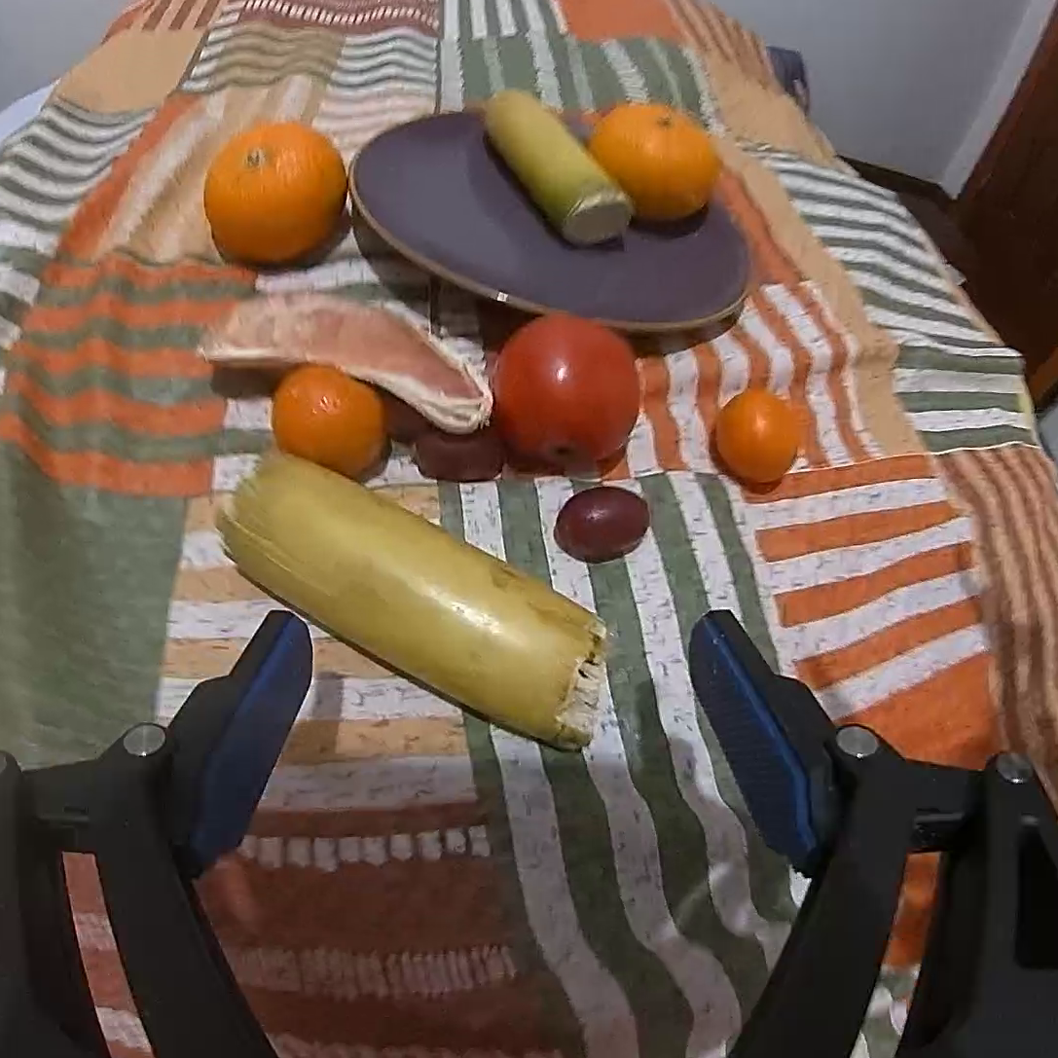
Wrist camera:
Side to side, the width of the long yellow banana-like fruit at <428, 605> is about 3.6 centimeters.
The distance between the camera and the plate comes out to 25.6 centimeters.
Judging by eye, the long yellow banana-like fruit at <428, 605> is 13.5 centimeters from the camera.
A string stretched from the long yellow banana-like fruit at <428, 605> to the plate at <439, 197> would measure 19.7 centimeters.
